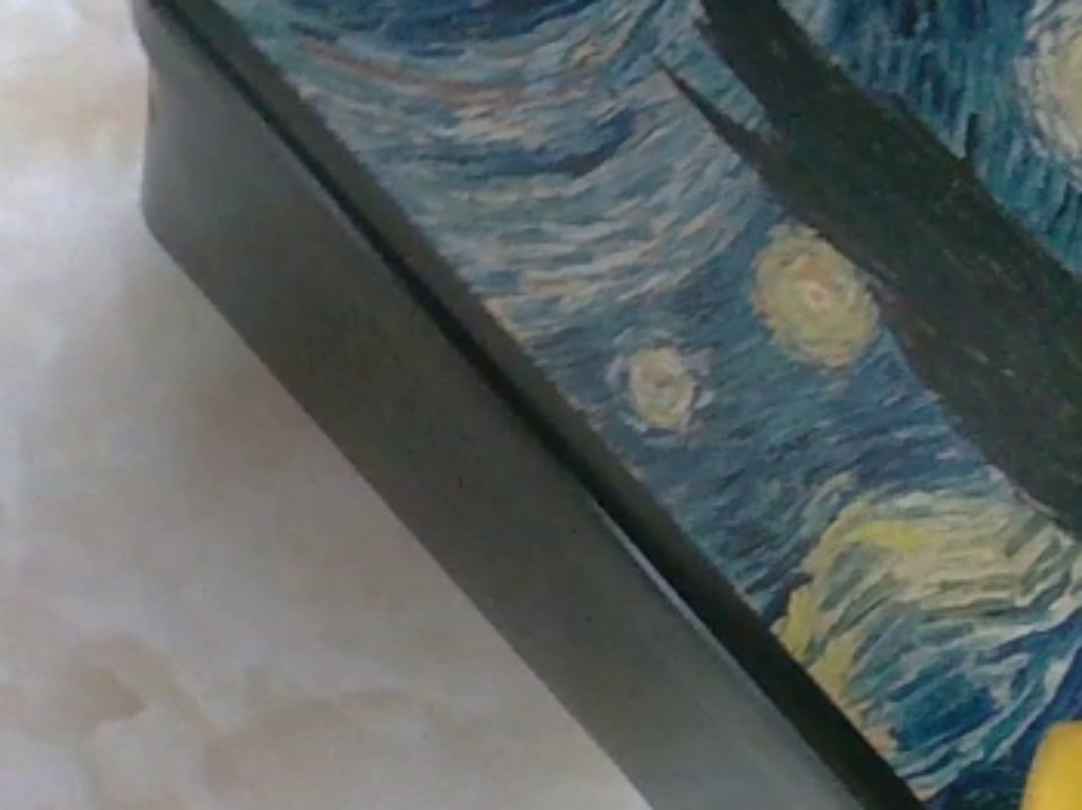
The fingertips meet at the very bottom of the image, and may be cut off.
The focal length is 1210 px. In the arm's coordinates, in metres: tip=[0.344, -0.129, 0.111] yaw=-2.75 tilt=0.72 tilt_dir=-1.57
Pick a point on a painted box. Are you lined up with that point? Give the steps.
Painted box: at (824, 26)
Going straight down, the gripper lands at: (234, 671)
Gap right in the picture ≈ 0.051 m
Gap up in the picture ≈ 0.076 m
Picture right, in the arm's axes = (cos(yaw), sin(yaw)) = (cos(-2.75), sin(-2.75)) = (-0.924, -0.382)
Picture up, in the arm's axes = (-sin(yaw), cos(yaw)) = (0.382, -0.924)
Move = gap right × picture right + gap up × picture up = 0.051 × (-0.924, -0.382) + 0.076 × (0.382, -0.924) = (-0.018, -0.090) m
Goal = tip + move = (0.344, -0.129) + (-0.018, -0.090) = (0.326, -0.219) m
Length of the move = √((-0.018)² + (-0.090)²) = 0.092 m
Lined up (within 0.02 m)? 0.092 ≥ 0.02, so no
